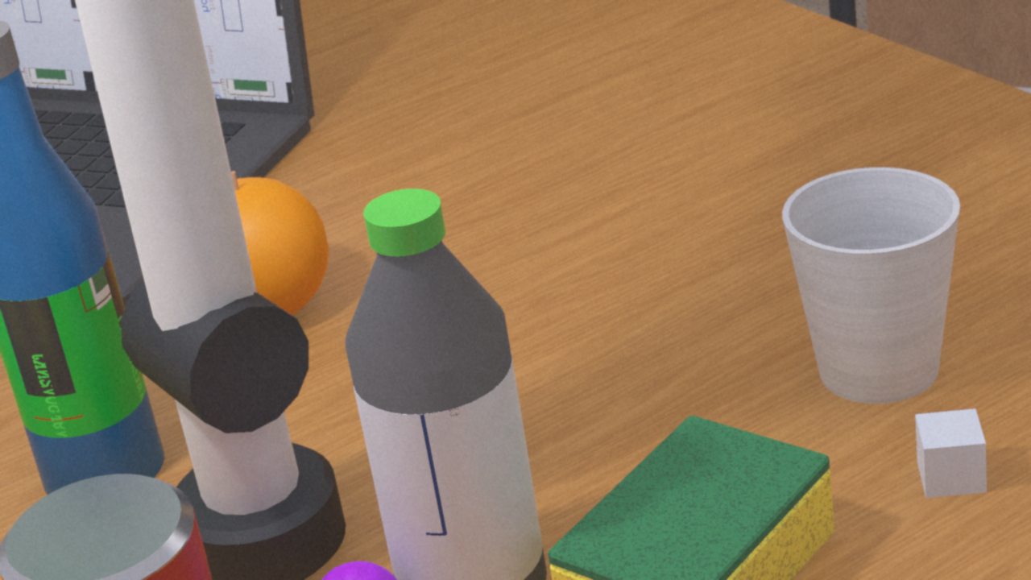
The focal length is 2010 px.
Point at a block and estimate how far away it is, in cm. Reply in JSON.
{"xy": [951, 453], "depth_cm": 85.9}
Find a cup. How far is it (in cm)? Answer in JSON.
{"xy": [877, 291], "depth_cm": 89.4}
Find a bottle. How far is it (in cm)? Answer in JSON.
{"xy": [440, 406], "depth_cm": 78.0}
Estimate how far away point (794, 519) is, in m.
0.824
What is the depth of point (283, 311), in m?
0.828
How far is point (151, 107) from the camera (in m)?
0.772
